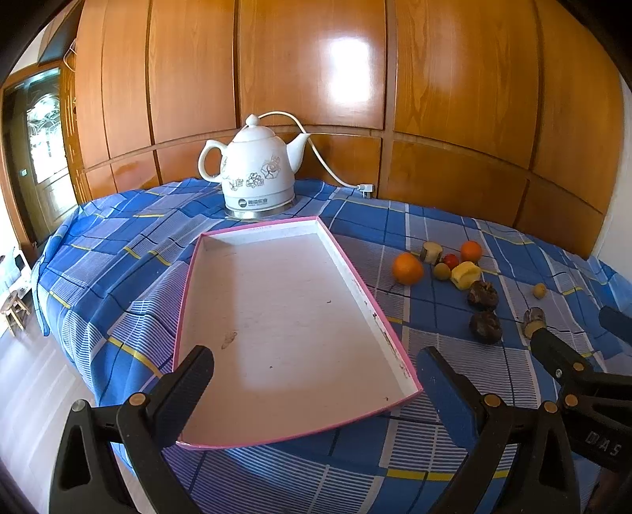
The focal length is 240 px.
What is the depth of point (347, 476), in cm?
12.9
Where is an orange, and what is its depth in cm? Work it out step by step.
Position in the image: (407, 266)
Endpoints: (397, 256), (416, 282)
Size in pixels = sqrt((416 - 397)^2 + (282 - 256)^2) = 32 px
Real size: about 3.9 cm
Distance = focal length * real size / size in pixels = 240 * 3.9 / 32 = 29.2 cm
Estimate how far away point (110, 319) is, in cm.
22.4
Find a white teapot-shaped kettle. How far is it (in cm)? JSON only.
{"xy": [257, 168], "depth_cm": 38.9}
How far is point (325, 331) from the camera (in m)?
0.233
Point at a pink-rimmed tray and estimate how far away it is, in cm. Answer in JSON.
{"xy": [308, 354], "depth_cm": 21.2}
